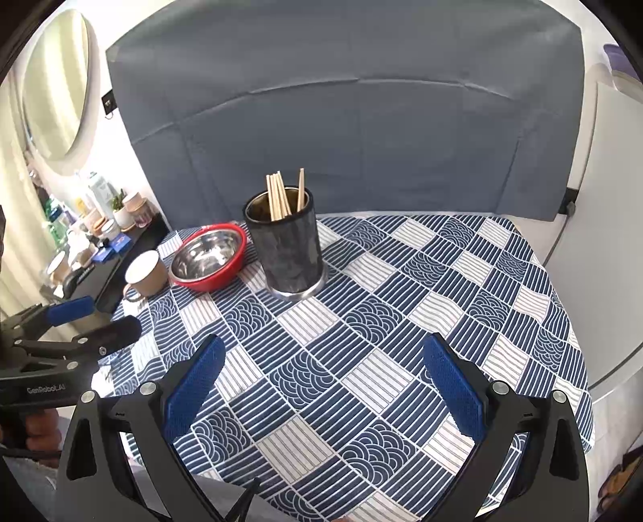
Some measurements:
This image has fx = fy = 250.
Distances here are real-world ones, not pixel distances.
Input: How far is point (343, 227) from point (372, 62)?
Output: 36.2 cm
Input: What's the range from the camera to point (232, 398)?
Output: 30.8 cm
Input: I need to know if point (385, 393) is closer than 20 cm to the camera. (Y/N)
Output: N
